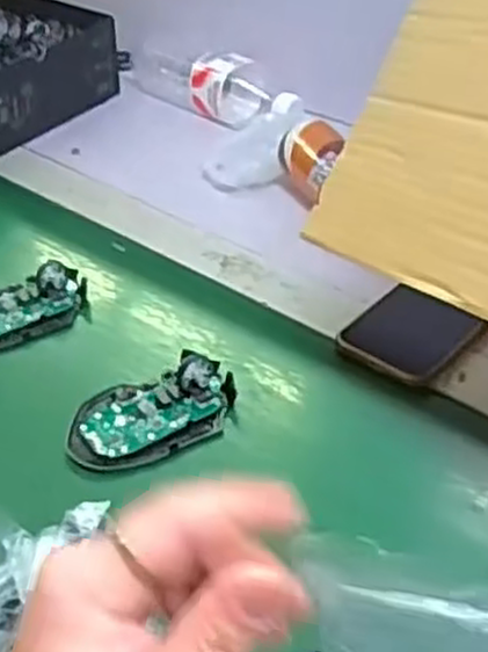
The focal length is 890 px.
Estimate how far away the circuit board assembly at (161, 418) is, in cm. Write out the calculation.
Edges: (68, 458), (233, 375)
True size ≈ 12.1 cm
Size in the image = √((233 − 68)² + (458 − 375)²) = 185 px
Depth = focal length × true size ÷ size in the image = 890 × 12.1 ÷ 185 = 58.2 cm
